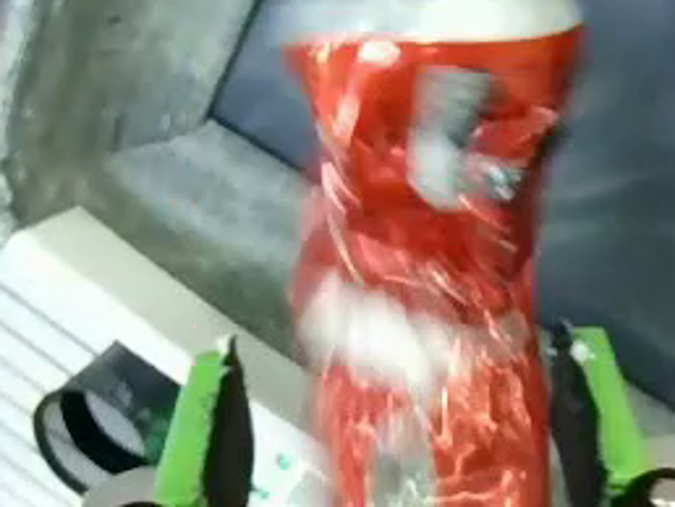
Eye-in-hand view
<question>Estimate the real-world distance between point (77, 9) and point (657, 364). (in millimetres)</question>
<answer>219 millimetres.</answer>
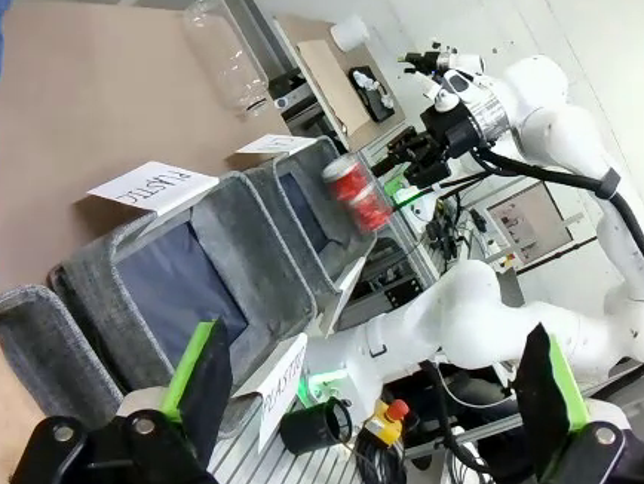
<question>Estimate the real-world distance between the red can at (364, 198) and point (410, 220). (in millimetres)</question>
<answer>1144 millimetres.</answer>
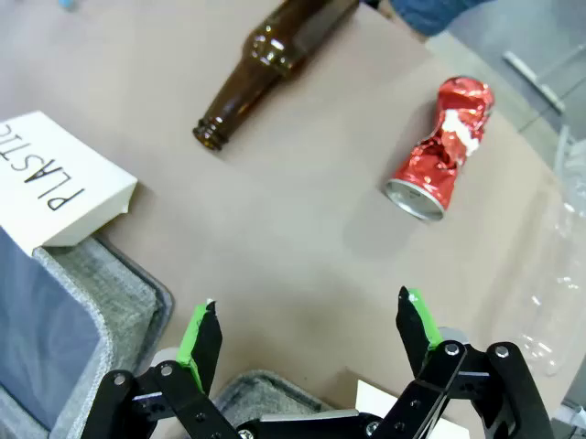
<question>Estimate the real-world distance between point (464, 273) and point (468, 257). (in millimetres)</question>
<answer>13 millimetres.</answer>
